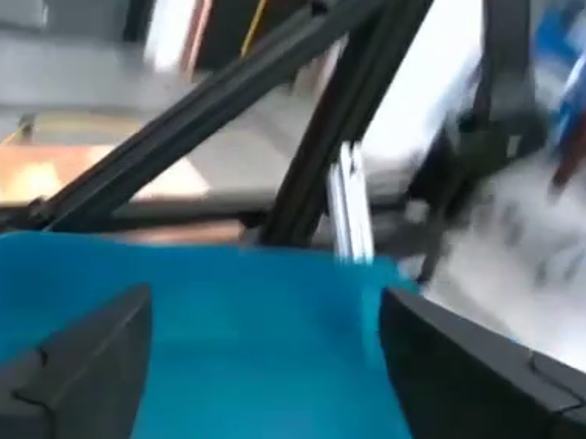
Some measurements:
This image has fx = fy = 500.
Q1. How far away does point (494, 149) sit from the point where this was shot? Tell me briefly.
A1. 21.0 inches.

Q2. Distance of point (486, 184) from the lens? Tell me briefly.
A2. 22.7 inches or so.

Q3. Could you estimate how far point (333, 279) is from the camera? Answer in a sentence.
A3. The depth is 13.3 inches.

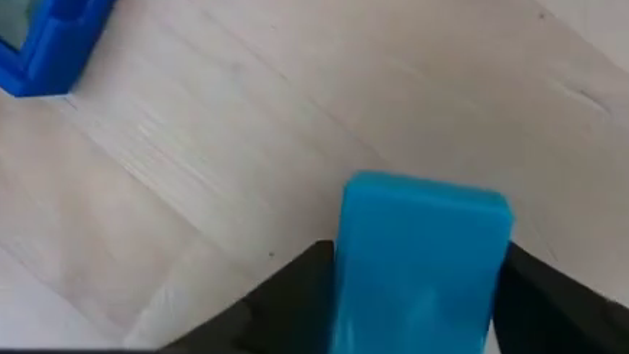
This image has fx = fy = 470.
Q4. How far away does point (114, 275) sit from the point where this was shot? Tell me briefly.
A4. 4.6 inches.

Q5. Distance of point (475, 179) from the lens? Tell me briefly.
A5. 3.6 inches or so.

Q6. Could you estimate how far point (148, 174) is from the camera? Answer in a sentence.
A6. The depth is 4.3 inches.

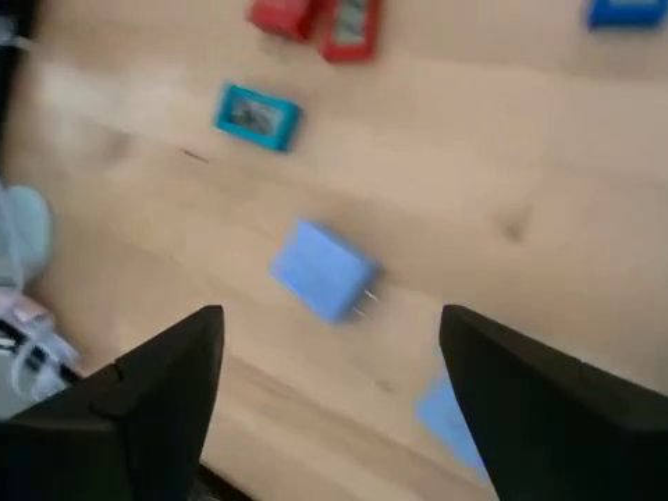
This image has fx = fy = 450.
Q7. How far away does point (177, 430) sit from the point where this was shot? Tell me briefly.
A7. 3.0 inches.

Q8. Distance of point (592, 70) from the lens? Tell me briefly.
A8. 9.9 inches or so.

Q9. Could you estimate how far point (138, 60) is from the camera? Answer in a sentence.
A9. The depth is 15.5 inches.

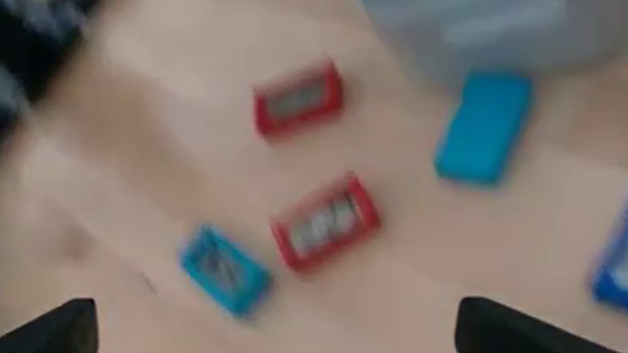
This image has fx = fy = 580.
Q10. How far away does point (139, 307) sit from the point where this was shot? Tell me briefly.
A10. 15.8 inches.

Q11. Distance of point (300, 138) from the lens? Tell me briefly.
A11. 16.3 inches or so.

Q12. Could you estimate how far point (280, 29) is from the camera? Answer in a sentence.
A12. The depth is 18.7 inches.

